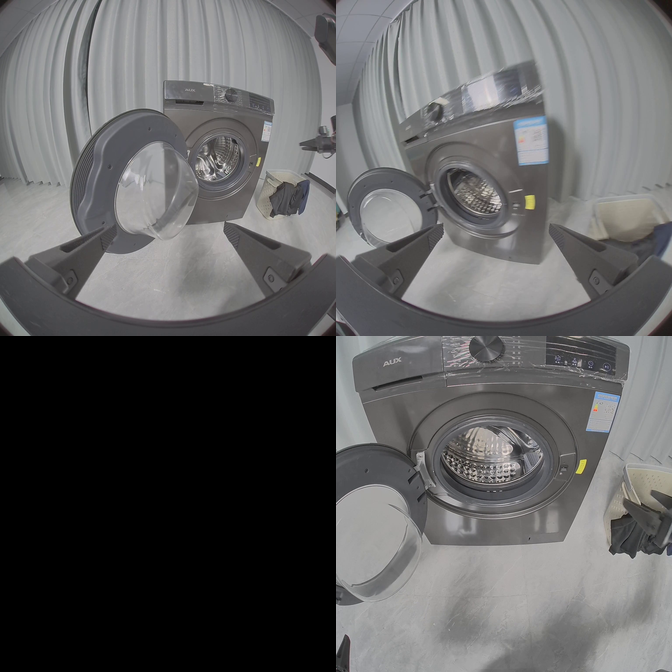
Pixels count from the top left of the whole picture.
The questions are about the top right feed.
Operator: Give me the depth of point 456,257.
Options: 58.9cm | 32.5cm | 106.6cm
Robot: 58.9cm
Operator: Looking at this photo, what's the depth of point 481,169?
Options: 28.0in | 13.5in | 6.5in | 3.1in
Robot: 13.5in
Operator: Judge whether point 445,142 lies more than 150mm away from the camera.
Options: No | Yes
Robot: Yes
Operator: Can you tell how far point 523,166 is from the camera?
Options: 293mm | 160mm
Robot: 293mm
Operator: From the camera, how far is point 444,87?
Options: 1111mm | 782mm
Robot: 782mm
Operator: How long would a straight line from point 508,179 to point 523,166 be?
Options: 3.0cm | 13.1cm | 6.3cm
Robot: 6.3cm
